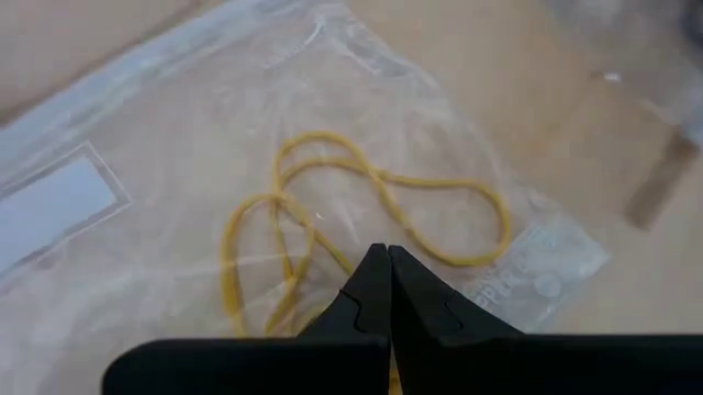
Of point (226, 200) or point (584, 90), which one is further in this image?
point (584, 90)

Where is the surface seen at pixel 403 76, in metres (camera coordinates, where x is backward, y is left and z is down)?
(-0.130, -0.018, -0.046)

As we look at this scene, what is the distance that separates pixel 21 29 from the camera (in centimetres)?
12.2

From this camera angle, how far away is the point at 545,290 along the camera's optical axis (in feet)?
0.37

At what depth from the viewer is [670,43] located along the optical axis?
14.5 cm

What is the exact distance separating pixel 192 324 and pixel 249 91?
77 millimetres

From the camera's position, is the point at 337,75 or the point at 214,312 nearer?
the point at 214,312

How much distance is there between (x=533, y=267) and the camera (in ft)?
0.38

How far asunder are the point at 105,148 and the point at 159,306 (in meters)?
0.05

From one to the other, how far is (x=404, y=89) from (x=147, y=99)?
3.49 inches

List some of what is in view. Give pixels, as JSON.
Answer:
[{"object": "crinkled clear bag", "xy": [165, 154]}]

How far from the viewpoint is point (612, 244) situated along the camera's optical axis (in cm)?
11.9

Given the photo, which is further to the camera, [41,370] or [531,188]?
[531,188]

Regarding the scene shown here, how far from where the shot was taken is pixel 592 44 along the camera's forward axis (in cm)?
14.1

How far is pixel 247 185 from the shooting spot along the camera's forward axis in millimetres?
115

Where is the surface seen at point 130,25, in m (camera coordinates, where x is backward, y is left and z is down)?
(-0.126, 0.081, -0.063)

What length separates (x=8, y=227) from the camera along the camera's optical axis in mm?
104

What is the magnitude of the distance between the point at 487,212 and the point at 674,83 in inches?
3.89
